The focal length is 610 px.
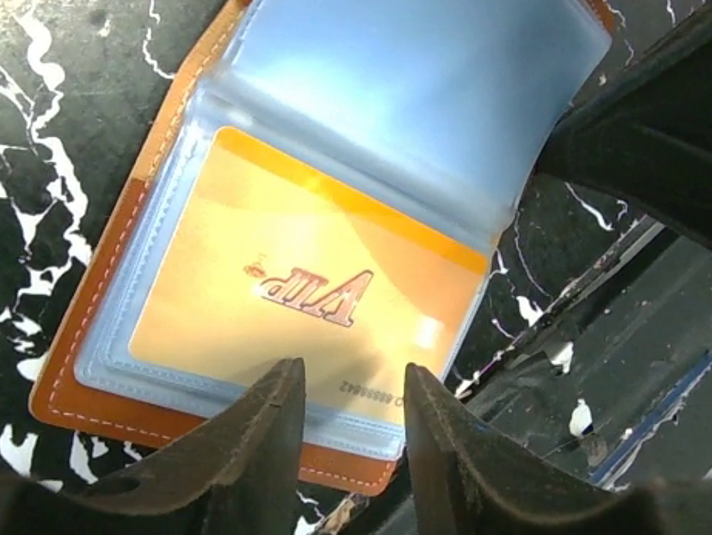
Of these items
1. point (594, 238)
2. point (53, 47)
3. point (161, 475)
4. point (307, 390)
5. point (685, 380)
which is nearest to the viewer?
point (161, 475)

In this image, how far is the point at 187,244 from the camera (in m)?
0.130

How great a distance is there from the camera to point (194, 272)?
0.133 m

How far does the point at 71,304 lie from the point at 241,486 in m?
0.076

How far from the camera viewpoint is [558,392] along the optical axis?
221mm

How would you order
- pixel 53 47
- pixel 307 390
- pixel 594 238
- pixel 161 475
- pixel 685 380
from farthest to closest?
pixel 685 380 > pixel 594 238 > pixel 307 390 > pixel 53 47 > pixel 161 475

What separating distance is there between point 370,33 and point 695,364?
208 mm

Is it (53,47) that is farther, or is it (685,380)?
(685,380)

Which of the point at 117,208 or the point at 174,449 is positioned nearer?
the point at 174,449

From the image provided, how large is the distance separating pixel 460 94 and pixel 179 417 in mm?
103

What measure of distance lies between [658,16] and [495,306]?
0.360 feet

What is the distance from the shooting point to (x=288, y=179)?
13.6 cm

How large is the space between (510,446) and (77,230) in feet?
0.333

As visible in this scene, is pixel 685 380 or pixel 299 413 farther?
pixel 685 380

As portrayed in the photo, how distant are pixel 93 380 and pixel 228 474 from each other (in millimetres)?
66

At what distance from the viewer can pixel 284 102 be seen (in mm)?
131

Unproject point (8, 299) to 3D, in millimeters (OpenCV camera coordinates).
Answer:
(-75, 7, 129)

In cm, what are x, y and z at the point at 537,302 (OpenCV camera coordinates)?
(6.1, 1.2, 20.2)

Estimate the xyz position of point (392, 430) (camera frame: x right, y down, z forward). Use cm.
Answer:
(1.0, 4.7, 17.0)

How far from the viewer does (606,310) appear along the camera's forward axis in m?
0.226

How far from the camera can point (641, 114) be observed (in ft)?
0.483

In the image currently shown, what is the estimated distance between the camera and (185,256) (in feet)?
0.429

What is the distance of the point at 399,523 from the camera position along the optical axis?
19.9 centimetres
